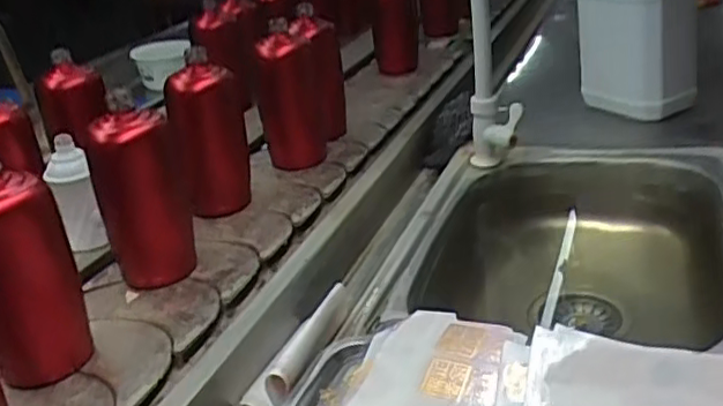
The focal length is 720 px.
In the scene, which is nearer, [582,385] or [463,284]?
[582,385]

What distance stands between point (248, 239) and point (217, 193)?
132 millimetres

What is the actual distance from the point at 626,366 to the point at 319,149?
582 millimetres

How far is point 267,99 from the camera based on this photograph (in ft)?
3.139

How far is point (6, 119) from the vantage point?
31.77 inches

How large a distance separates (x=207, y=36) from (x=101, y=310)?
2.503 feet

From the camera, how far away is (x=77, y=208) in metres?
0.786

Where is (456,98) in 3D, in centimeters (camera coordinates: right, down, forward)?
(15.2, -16.6, 114.8)

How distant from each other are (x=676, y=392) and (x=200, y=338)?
1.233 feet

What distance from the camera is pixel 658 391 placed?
1.613 feet

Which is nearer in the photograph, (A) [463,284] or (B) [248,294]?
(B) [248,294]

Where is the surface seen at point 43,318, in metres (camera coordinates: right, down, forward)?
(-0.262, 0.096, 0.595)

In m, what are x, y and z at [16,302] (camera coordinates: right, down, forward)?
(-0.277, 0.080, 0.579)

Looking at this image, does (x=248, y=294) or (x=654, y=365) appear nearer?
(x=654, y=365)

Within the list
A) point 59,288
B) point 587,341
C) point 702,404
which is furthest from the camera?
point 59,288

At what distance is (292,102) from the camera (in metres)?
0.965

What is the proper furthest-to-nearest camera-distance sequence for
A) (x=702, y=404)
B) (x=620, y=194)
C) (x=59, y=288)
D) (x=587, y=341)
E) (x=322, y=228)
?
(x=620, y=194)
(x=322, y=228)
(x=59, y=288)
(x=587, y=341)
(x=702, y=404)

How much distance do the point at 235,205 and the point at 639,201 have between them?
0.506m

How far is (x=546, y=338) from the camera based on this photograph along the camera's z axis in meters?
0.550

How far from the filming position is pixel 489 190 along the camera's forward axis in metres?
0.938

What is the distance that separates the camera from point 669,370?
0.499 m

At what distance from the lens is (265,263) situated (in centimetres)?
73.7

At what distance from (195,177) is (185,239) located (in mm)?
135
